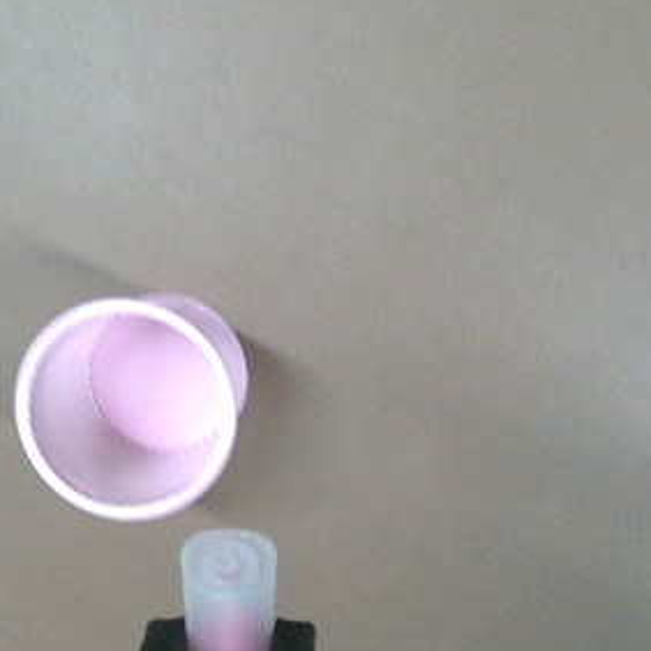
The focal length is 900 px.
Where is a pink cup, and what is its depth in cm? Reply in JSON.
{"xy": [130, 386], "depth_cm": 45.5}
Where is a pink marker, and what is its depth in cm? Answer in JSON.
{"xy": [227, 569], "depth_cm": 14.4}
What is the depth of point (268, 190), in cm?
44.3
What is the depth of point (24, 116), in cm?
44.4
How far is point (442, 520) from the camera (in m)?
0.463
